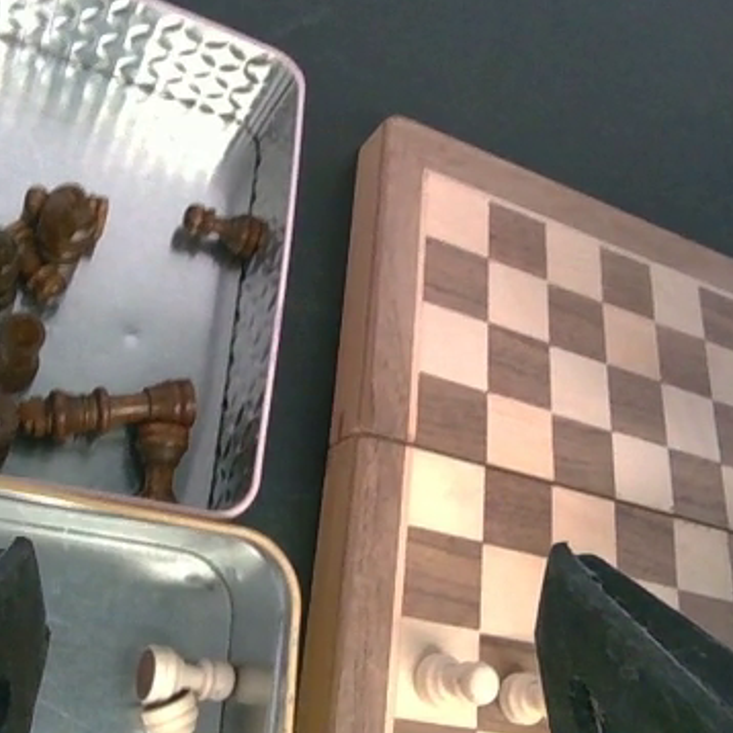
Input: In this image, is the board at pixel (562, 373) less than 60 cm from the tips of the fingers?
Output: Yes
